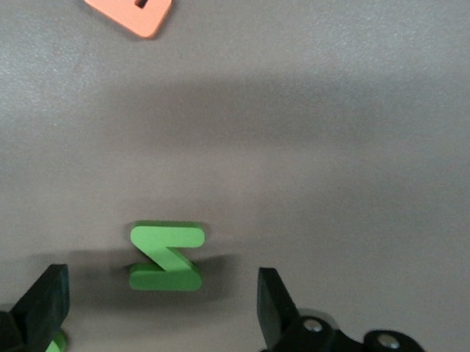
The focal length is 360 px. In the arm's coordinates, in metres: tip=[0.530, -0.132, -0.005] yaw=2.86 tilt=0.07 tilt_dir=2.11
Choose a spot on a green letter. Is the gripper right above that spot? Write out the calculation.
Green letter: at (157, 238)
Spot straight below the gripper: (162, 287)
Offset right in the image ≈ -0.001 m
Offset up in the image ≈ 0.026 m
Image right, in the arm's axes = (cos(yaw), sin(yaw)) = (cos(2.86), sin(2.86)) = (-0.961, 0.278)
Image up, in the arm's axes = (-sin(yaw), cos(yaw)) = (-0.278, -0.961)
Move = offset right × image right + offset up × image up = -0.001 × (-0.961, 0.278) + 0.026 × (-0.278, -0.961) = (-0.006, -0.025) m
Target = tip + move = (0.530, -0.132) + (-0.006, -0.025) = (0.524, -0.157) m
Distance to move = √((-0.006)² + (-0.025)²) = 0.026 m
Lined up (within 0.02 m)? 0.026 ≥ 0.02, so no
